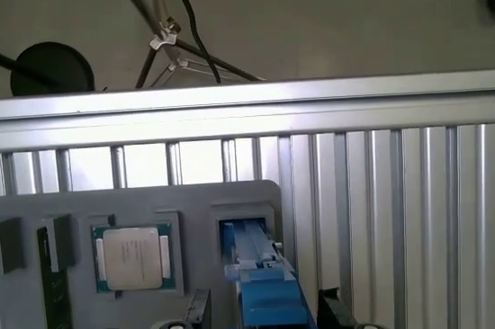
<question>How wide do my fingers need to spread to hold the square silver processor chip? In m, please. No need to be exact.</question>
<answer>I'd put it at 0.04 meters.</answer>
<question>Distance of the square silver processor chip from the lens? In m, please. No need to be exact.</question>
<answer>0.24 meters.</answer>
